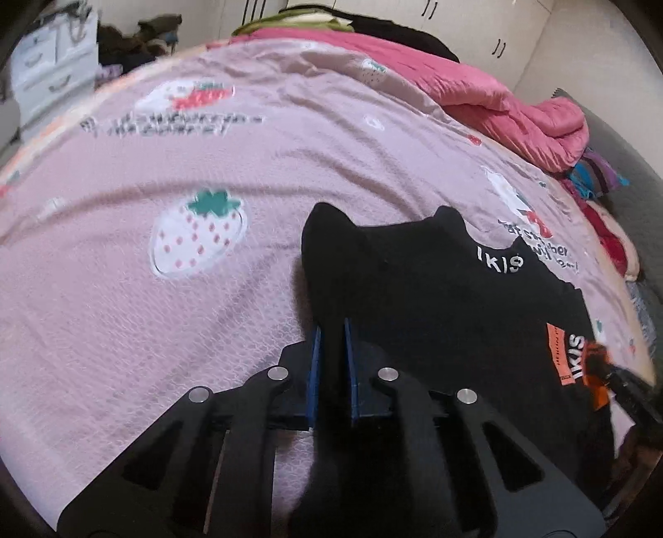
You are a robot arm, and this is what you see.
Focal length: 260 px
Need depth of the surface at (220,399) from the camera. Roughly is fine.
Measured from the camera, the surface at (220,399) is 7 cm away.
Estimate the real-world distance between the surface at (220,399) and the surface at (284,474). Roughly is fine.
The estimated distance from the surface at (284,474) to the surface at (220,399) is 6 cm.
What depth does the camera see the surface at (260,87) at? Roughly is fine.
The surface at (260,87) is at a depth of 31 cm.
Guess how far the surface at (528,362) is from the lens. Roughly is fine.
Measured from the camera, the surface at (528,362) is 15 cm away.
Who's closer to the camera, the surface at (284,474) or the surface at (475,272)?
In the comparison between the surface at (284,474) and the surface at (475,272), the closer to the camera is the surface at (284,474).
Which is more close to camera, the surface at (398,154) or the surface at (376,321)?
Of the surface at (398,154) and the surface at (376,321), the lower depth value goes to the surface at (376,321).
